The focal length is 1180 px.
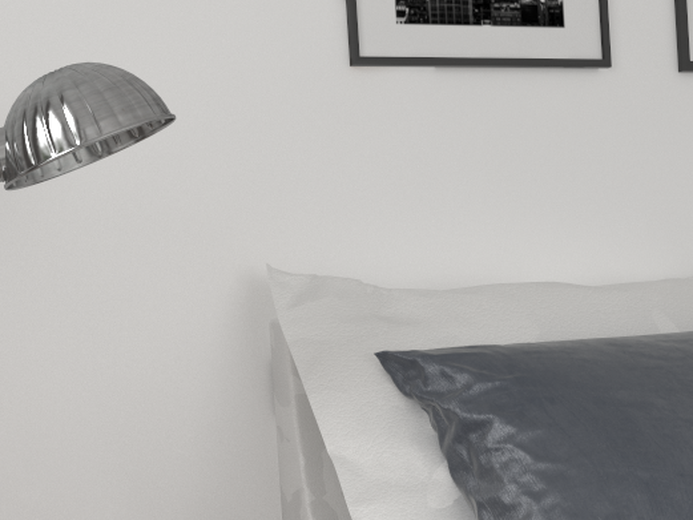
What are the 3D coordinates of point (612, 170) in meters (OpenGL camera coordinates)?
(0.51, 0.17, -2.35)

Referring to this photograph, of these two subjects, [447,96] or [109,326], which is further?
[447,96]

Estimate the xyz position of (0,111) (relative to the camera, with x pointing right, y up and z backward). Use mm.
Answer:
(-556, 240, -1883)

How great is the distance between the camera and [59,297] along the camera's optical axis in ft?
6.23

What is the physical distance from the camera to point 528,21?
7.50ft

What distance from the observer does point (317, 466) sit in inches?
76.0

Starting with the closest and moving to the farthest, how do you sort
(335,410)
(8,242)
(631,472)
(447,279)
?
(631,472)
(335,410)
(8,242)
(447,279)

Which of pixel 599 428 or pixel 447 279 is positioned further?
pixel 447 279

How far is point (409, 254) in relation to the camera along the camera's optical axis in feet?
7.09

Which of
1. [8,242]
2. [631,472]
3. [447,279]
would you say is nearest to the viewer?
[631,472]

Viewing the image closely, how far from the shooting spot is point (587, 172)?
233 centimetres

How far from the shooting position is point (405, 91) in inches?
85.8

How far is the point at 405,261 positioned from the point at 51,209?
0.64 meters

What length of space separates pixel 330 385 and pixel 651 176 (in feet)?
3.07

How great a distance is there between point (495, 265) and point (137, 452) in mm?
758

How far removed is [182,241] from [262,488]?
0.45 m

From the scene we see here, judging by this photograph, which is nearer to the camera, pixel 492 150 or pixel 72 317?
pixel 72 317

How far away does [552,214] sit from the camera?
2.29 metres

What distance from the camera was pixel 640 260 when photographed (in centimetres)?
237

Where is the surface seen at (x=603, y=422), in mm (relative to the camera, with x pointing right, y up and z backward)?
(341, -217, -1590)

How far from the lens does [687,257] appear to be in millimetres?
2410

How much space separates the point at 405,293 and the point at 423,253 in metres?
0.26

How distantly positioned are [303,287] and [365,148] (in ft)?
1.07
